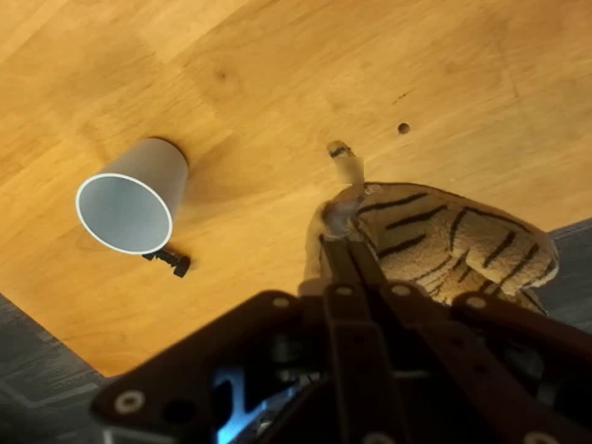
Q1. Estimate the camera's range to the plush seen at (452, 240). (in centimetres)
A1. 18.9 cm, roughly.

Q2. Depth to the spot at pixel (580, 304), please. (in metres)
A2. The depth is 1.421 m.

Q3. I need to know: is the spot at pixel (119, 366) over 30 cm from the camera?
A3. yes

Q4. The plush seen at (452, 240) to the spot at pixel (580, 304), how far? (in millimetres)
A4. It comes to 1480 mm.

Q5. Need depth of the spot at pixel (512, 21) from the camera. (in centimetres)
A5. I'd say 31.5 cm.

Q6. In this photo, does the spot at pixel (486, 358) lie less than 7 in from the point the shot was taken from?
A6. yes

